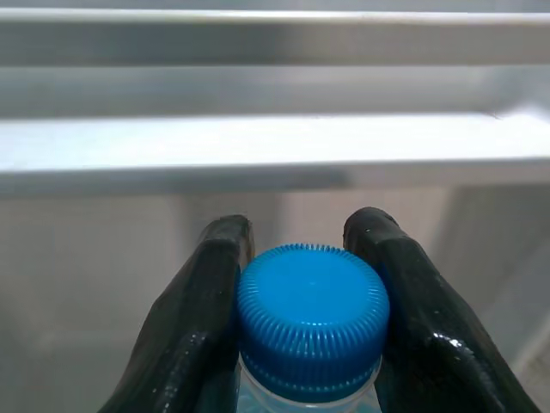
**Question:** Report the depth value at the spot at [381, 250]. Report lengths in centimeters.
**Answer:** 7.5 cm.

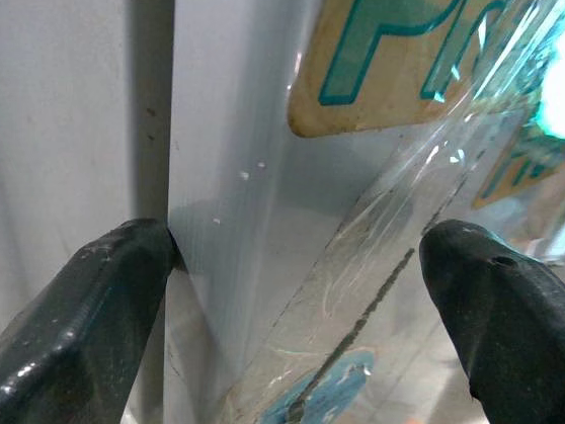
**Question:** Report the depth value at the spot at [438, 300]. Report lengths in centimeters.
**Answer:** 9.0 cm.

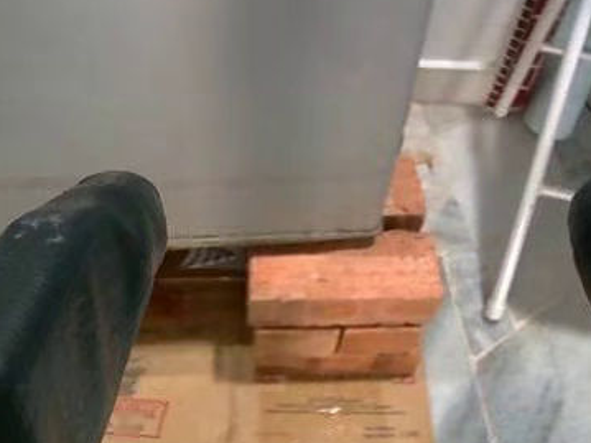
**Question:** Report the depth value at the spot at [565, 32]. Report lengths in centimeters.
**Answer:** 96.0 cm.

